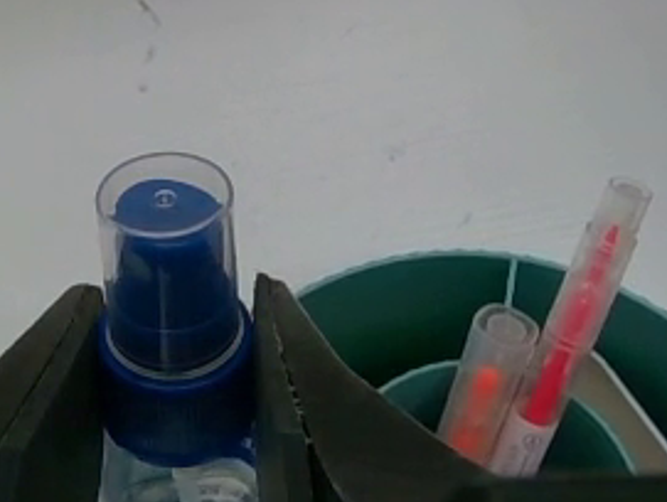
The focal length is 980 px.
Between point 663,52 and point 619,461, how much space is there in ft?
0.835

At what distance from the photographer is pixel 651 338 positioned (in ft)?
0.835

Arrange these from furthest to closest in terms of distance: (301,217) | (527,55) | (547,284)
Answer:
1. (527,55)
2. (301,217)
3. (547,284)

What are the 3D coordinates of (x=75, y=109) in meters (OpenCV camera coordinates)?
(-0.115, -0.063, 0.420)

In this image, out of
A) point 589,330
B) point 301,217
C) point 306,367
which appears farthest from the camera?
point 301,217

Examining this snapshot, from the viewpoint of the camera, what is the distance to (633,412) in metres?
0.263

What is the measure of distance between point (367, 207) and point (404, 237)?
0.77 inches

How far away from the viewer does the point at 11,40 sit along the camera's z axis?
0.447m

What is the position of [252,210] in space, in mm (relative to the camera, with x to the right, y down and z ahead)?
(-33, -16, 385)

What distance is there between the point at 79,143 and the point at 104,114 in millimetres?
18

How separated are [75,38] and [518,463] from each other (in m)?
0.318

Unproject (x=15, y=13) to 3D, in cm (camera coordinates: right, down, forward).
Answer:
(-15.6, -11.6, 45.7)

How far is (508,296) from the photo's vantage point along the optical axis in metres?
0.255

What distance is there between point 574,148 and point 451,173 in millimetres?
49

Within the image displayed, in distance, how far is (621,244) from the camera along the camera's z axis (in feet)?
0.612

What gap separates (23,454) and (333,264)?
288 mm

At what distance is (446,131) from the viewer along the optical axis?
0.400m

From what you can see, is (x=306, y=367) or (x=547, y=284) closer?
(x=306, y=367)

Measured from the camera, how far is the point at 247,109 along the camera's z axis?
0.414m

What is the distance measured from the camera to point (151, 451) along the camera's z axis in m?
0.129

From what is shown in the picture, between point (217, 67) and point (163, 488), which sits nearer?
point (163, 488)

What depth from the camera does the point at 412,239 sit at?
373mm
